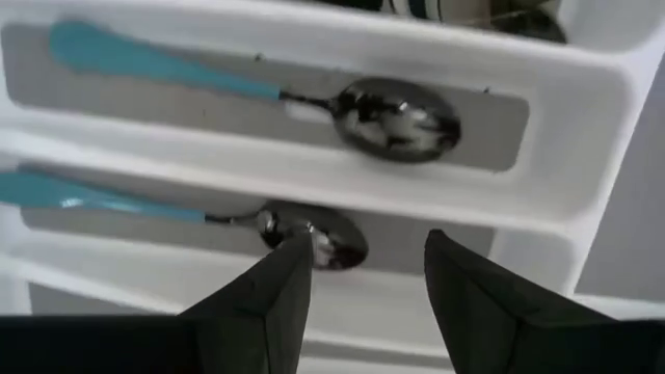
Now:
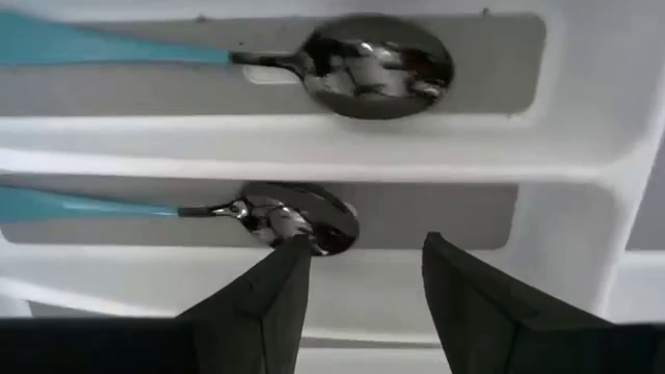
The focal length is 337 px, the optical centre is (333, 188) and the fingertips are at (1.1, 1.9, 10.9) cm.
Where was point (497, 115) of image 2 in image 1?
[485, 171]
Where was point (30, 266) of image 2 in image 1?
[41, 251]
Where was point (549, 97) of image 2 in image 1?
[527, 163]
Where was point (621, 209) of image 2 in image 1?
[573, 259]
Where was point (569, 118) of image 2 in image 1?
[541, 182]
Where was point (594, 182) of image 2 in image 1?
[555, 234]
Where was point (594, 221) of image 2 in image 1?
[553, 266]
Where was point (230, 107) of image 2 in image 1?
[268, 134]
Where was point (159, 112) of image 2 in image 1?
[203, 129]
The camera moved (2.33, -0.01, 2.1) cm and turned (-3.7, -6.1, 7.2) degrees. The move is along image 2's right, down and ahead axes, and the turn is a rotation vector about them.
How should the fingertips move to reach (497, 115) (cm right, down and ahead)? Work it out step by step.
In image 1: (485, 171)
Lens distortion: small
With the camera's turn undone = (485, 171) rotated by (3.7, 6.1, -7.2) degrees = (527, 125)
Disparity in x = 527 - 497 = 30 px
Pixels from centre = 527 - 333 = 194 px
Depth = (focal length * move right - pixels from centre * move ahead) / disparity = (337 * 2.33 - 194 * 2.1) / 30 = (785.21 - 407.4) / 30 = 377.81 / 30 = 12.6 cm
Right of the camera = (x - centre x) * depth / focal length = (497 - 333) * 12.6 / 337 = 6.1 cm
Down from the camera = (y - centre y) * depth / focal length = (115 - 188) * 12.6 / 337 = -2.7 cm
Offset = (right, down, depth) - fingertips = (6.1, -2.7, 12.6) - (1.1, 1.9, 10.9) = (5.0, -4.6, 1.7) cm
Would the fingertips close on that exact spot? no
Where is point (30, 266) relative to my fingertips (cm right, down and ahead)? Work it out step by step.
In image 1: (41, 251)
Lens distortion: small
With the camera's turn undone = (41, 251) rotated by (3.7, 6.1, -7.2) degrees = (109, 255)
Disparity in x = 109 - 30 = 79 px
Pixels from centre = 109 - 333 = -224 px
Depth = (focal length * move right - pixels from centre * move ahead) / disparity = (337 * 2.33 - (-224) * 2.1) / 79 = (785.21 - (-470.4)) / 79 = 1255.61 / 79 = 15.9 cm
Right of the camera ~ -14.5 cm
Down from the camera ~ 3.7 cm
Offset = (right, down, depth) - fingertips = (-14.5, 3.7, 15.9) - (1.1, 1.9, 10.9) = (-15.6, 1.8, 5.0) cm
Would the fingertips close on that exact spot? no
